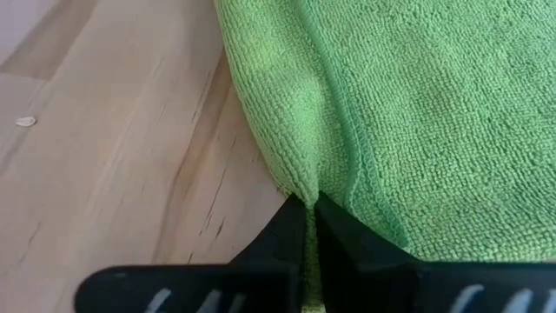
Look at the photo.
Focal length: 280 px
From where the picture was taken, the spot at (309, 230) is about 9.1 cm away.
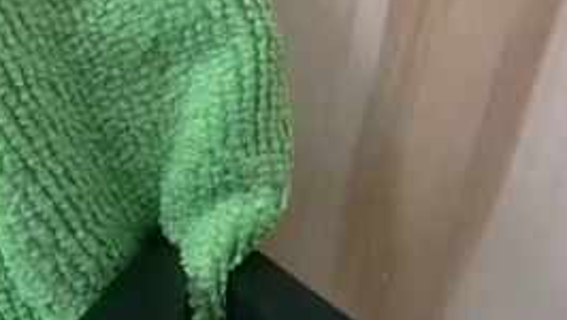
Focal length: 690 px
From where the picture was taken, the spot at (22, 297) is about 9.6 cm away.
